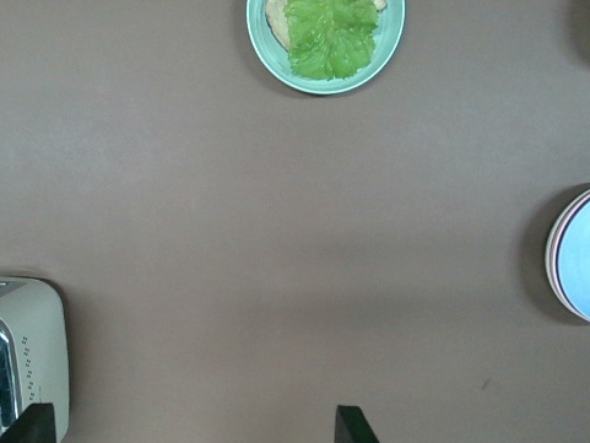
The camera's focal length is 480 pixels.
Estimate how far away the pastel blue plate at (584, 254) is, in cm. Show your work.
Real size ≈ 15.3 cm
Edge pixels: (584, 203), (584, 317)
Apparent size = 317 - 203 = 114 px
Distance = focal length * real size / apparent size = 480 * 15.3 / 114 = 64.4 cm
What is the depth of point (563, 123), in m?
0.634
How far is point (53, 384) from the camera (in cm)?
60.9
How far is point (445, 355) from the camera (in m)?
0.679
